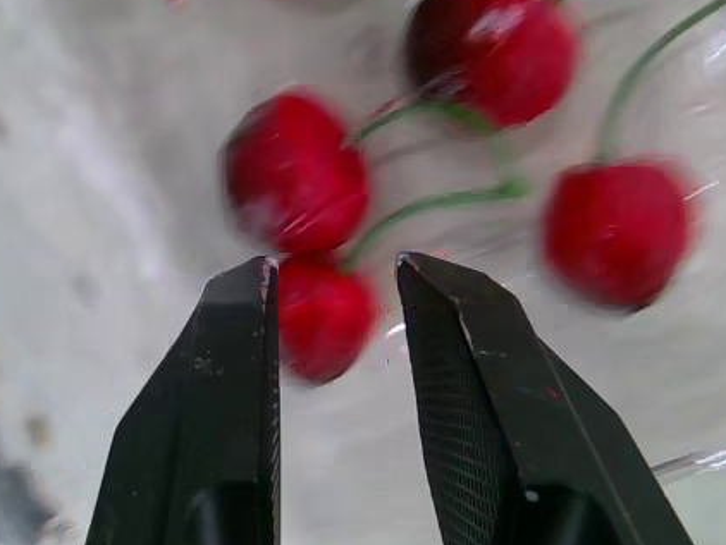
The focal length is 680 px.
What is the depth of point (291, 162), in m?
0.124
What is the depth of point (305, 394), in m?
0.156
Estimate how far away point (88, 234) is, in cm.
15.4
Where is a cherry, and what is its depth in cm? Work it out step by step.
Location: (322, 318)
Endpoints: (328, 260), (328, 380)
Size in pixels = 380 - 260 = 120 px
True size ≈ 2.5 cm
Depth = focal length × true size / size in pixels = 680 × 2.5 / 120 = 14.2 cm
